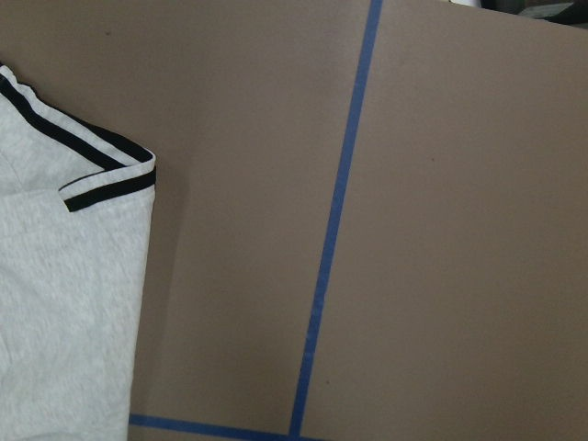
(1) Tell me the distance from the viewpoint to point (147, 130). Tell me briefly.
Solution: That's 14.0 inches.
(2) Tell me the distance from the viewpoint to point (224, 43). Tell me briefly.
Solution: That's 14.1 inches.
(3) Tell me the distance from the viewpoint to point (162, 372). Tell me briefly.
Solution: That's 14.2 inches.
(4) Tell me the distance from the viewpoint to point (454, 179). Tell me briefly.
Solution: That's 14.6 inches.
